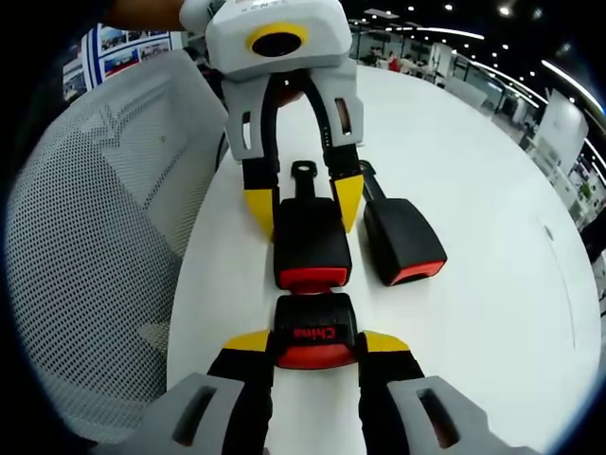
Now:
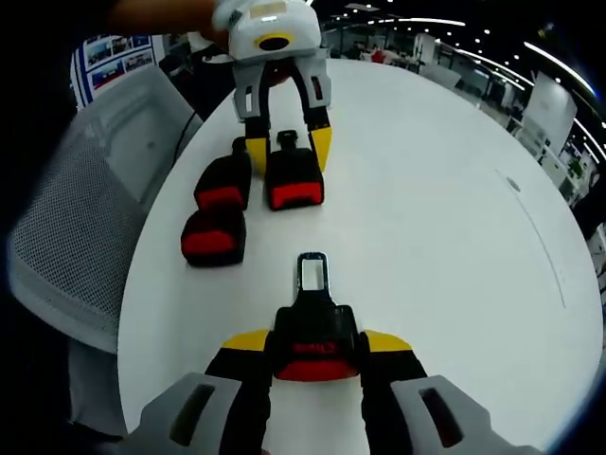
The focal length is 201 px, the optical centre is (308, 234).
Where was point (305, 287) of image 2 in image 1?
hidden
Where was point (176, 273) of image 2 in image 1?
hidden
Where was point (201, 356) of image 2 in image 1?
out of view
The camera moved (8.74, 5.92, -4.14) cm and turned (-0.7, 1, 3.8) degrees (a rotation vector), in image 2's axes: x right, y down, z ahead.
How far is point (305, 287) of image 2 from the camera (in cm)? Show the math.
Match in image 1: hidden, so can't triangulate
Depth ≈ 14.7 cm
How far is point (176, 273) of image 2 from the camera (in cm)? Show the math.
Match in image 1: hidden, so can't triangulate
Depth ≈ 15.4 cm
